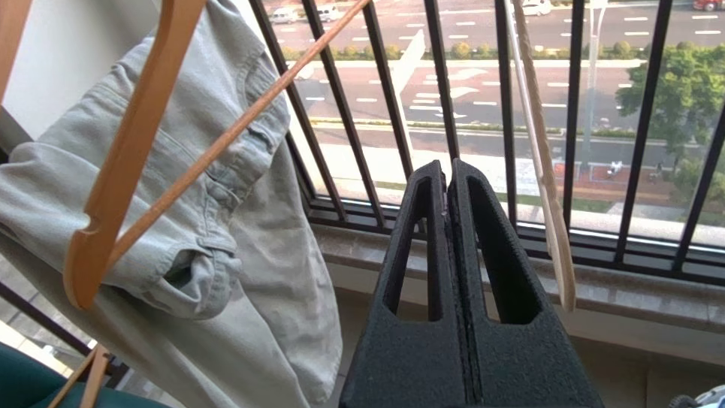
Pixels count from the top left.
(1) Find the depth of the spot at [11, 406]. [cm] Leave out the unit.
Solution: 90.5
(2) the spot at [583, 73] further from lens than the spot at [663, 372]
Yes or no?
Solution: No
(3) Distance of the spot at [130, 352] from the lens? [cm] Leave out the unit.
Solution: 54.7
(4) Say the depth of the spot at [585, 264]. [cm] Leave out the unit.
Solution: 120.7
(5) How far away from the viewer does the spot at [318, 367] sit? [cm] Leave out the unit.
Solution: 100.8
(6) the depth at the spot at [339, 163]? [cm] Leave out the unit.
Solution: 138.7
